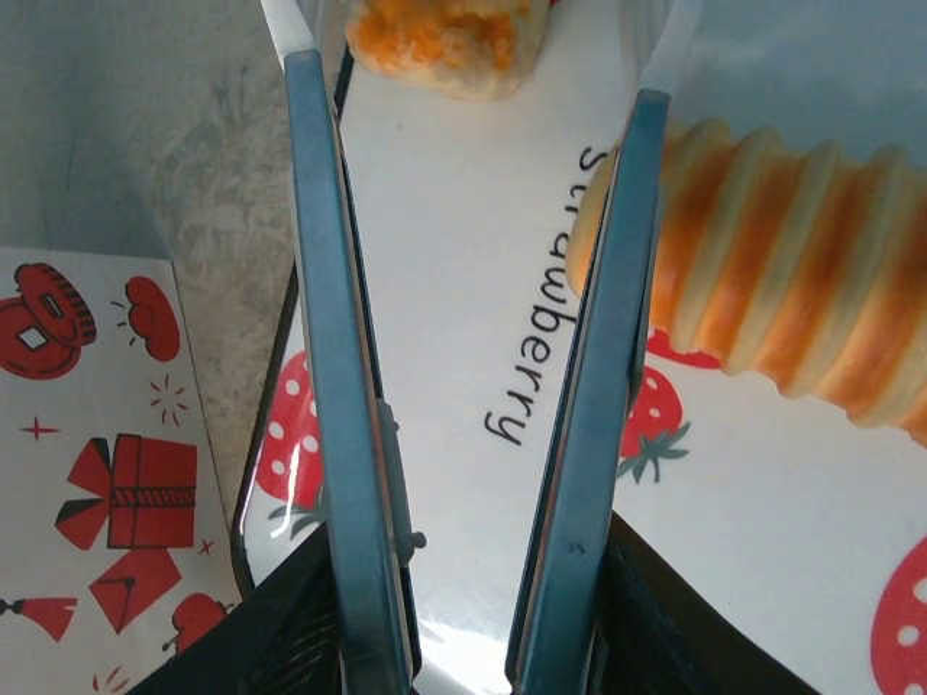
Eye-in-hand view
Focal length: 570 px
Q: Is the ridged loaf at <782, 290> on the left or right of the gripper as seen in the photo?
A: right
Q: How far the fingers are from the small pastry at <442, 36>, in millimeters?
A: 147
Q: Would the ridged loaf at <782, 290> remain out ahead of the end effector after it moves 100 mm forward? Reply YES or NO.
A: NO
